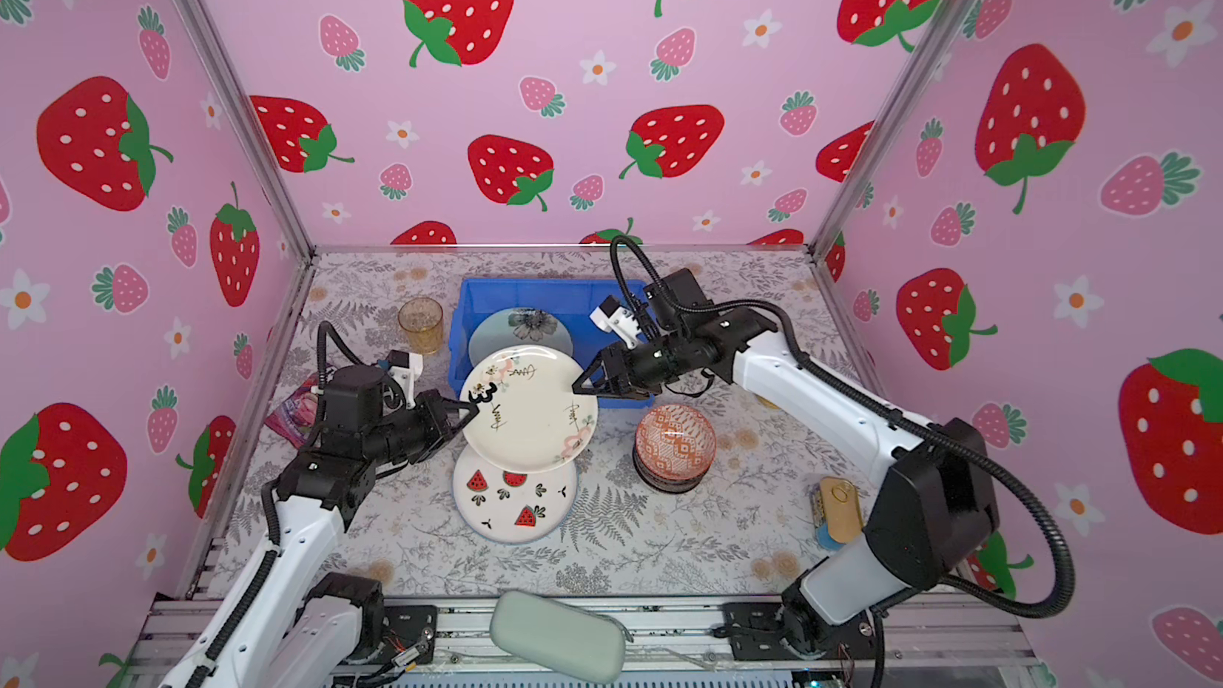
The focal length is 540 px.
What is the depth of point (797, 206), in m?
1.196
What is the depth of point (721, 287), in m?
1.173
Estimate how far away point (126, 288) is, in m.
0.734
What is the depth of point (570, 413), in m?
0.782
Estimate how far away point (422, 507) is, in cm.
87.5
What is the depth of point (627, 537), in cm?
84.4
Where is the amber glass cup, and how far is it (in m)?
(423, 326), 0.977 m
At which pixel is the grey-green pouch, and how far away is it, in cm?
(567, 637), 73.0 cm
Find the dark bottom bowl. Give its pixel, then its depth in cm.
(671, 486), 80.9 cm
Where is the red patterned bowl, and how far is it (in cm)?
(675, 442), 86.1 cm
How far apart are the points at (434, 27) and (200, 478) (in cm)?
84.6
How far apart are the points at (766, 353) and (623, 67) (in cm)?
61.8
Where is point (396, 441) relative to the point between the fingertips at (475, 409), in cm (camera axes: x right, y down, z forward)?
-8.4, 1.5, -11.8
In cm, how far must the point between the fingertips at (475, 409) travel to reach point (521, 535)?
22.3
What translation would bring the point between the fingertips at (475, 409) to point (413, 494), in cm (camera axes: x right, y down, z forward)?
-11.4, 16.2, 10.8
